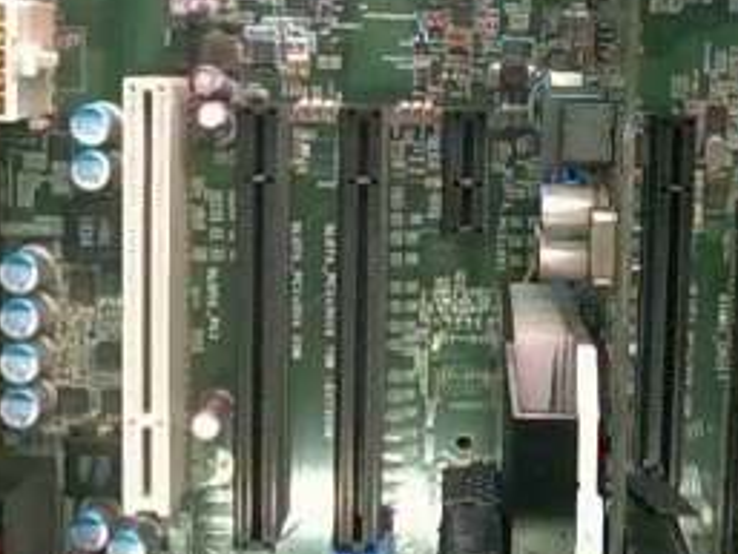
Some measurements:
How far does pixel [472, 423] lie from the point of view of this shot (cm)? Maybe 23.8 cm.
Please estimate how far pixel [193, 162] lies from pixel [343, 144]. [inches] About 1.2 in, straight-line.
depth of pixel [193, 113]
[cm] Somewhere near 22.8 cm.
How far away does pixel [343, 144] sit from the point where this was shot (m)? Roughly 0.230 m.
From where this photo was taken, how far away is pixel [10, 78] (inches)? It's 8.3 in away.
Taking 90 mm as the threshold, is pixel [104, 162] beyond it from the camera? yes
